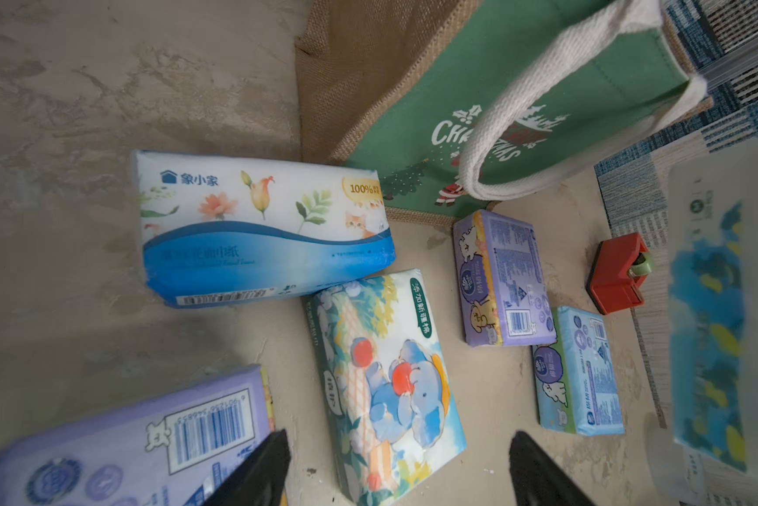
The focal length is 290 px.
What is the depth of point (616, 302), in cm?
48.4
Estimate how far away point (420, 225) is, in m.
0.324
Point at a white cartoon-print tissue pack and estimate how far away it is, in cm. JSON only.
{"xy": [254, 228], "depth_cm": 15.3}
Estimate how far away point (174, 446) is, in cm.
13.5
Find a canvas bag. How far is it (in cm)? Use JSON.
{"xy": [458, 95], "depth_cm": 18.0}
